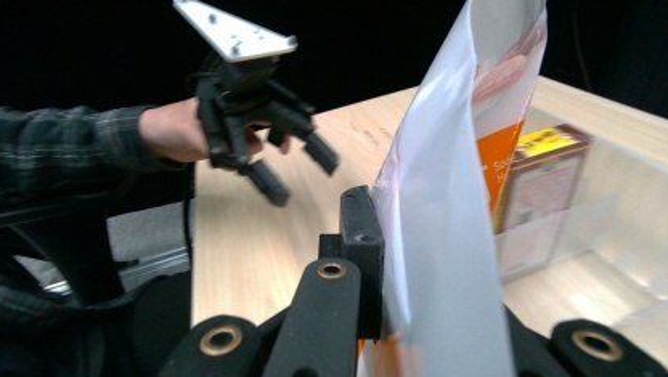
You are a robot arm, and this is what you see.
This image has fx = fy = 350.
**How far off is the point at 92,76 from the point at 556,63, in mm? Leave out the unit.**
1543

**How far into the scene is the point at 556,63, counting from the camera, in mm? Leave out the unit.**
1328

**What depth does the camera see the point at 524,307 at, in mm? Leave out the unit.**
268

